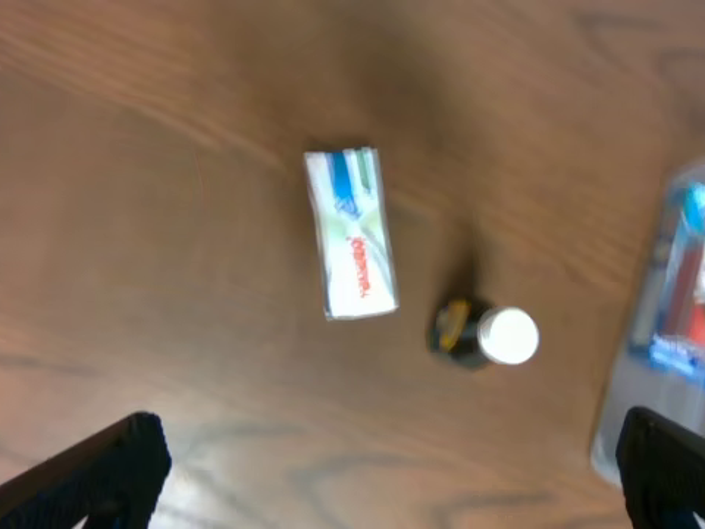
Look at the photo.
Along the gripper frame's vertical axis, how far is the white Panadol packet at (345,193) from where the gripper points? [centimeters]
down 3.5 cm
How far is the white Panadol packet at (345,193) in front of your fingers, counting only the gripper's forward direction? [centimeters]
27.0 cm
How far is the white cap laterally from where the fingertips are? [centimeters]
right 7.7 cm
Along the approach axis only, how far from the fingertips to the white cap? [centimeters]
16.9 cm
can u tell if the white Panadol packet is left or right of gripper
left
